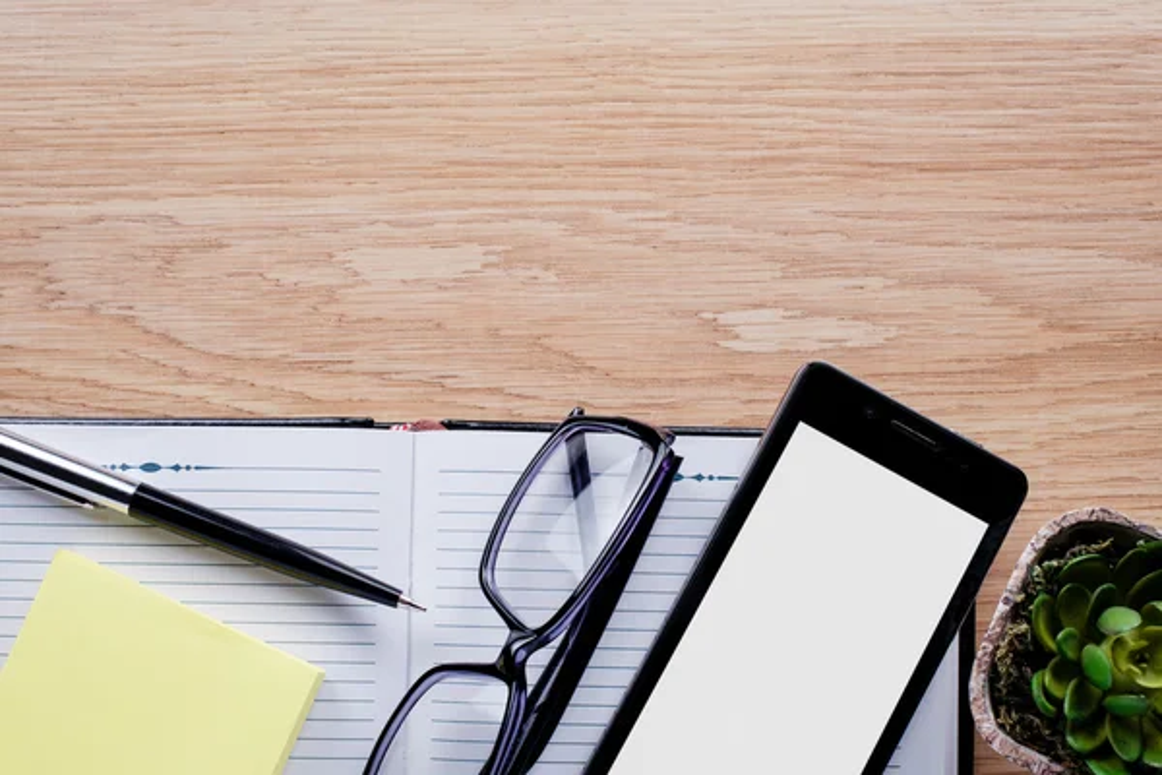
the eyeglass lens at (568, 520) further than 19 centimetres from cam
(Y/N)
Y
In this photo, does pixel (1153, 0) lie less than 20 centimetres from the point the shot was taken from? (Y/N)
N
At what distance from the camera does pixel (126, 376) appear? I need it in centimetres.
approximately 45.6 centimetres
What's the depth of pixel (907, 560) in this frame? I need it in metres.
approximately 0.429 metres
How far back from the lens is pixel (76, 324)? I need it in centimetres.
approximately 45.7 centimetres
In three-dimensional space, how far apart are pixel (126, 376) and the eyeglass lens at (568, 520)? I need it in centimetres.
approximately 11.5 centimetres
